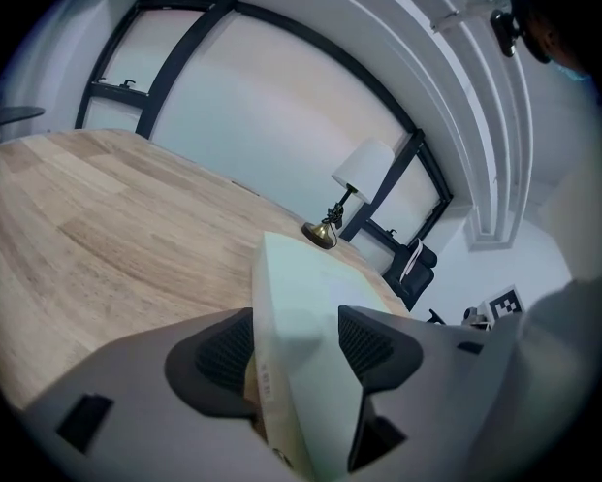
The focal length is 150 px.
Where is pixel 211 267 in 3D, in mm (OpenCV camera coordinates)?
(-114, 34, 168)

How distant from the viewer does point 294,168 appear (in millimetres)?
855

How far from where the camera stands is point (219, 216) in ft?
0.877

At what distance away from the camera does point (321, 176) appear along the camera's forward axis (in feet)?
3.005

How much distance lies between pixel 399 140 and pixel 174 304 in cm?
142.3

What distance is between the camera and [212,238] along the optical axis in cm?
21.0

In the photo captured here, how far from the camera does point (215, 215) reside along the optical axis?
261mm

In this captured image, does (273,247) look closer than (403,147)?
Yes

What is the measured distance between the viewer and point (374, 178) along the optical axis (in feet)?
1.211

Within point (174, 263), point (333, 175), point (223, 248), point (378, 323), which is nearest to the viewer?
point (378, 323)

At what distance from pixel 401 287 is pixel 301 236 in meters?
0.798

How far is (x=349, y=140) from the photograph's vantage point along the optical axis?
32.33 inches

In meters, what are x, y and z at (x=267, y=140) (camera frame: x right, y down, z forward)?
(-0.196, -0.590, 0.741)

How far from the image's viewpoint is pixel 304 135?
0.765m

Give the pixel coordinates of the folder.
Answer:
[299, 309]

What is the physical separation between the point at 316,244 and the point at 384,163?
31.8cm

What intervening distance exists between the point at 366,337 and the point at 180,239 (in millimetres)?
228

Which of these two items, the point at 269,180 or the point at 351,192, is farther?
the point at 269,180
